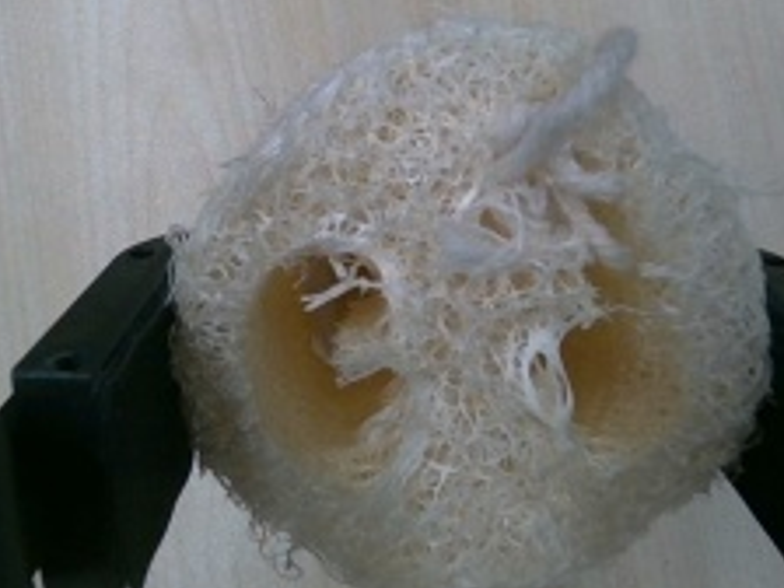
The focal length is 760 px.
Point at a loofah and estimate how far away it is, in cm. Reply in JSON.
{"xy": [470, 337], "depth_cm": 6.7}
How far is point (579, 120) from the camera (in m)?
0.064
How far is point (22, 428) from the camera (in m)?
0.067
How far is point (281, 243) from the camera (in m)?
0.068
